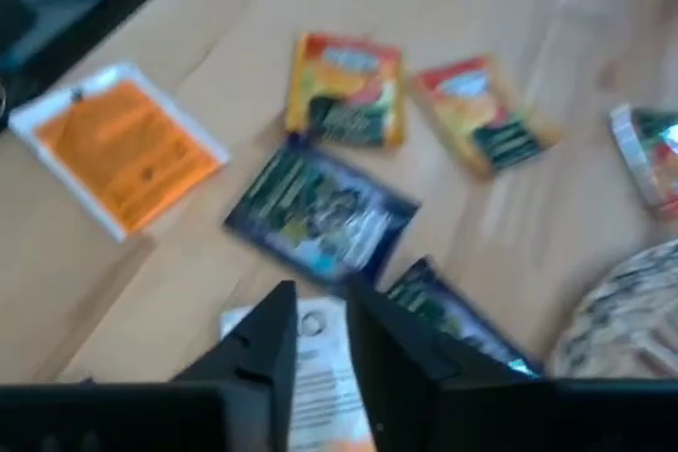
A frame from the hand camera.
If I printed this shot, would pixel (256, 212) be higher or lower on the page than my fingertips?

higher

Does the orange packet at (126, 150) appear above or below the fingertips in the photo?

above

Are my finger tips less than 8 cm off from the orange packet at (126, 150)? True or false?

false

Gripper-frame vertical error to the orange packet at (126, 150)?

up by 2.2 cm

